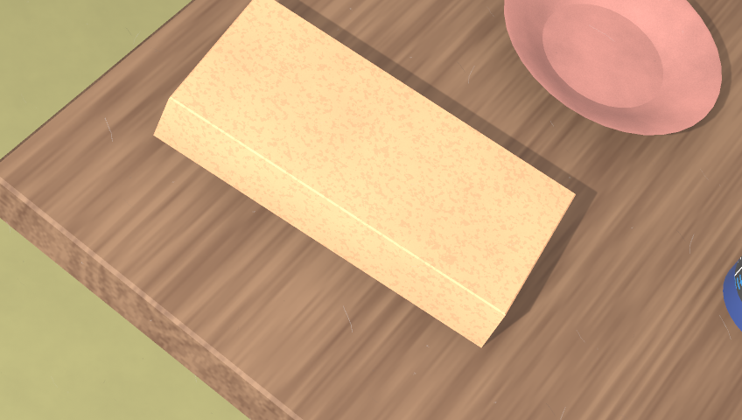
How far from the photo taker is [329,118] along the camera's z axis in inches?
42.74

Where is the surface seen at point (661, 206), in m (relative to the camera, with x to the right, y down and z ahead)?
(0.178, -0.002, 1.185)

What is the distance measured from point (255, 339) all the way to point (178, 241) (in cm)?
7.0

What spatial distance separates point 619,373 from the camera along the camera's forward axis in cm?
109.8

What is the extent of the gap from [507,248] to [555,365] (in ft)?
0.236

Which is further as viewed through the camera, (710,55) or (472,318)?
(710,55)

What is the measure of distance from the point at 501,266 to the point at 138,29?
126.5 cm

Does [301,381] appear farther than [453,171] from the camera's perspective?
No

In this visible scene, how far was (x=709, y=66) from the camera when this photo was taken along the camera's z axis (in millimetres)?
1246

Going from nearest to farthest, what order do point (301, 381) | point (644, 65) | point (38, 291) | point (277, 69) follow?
point (301, 381) < point (277, 69) < point (644, 65) < point (38, 291)

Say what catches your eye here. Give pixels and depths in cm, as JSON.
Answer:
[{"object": "box", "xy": [366, 167], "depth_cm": 107.4}]

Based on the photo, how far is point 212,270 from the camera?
104.3cm

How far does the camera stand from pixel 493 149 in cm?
111.5

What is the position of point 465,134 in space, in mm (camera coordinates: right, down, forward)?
(54, -44, 1114)

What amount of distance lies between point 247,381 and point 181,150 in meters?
0.146

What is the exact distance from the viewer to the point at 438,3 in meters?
1.220

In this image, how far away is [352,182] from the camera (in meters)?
1.064

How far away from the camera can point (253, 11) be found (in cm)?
111.3
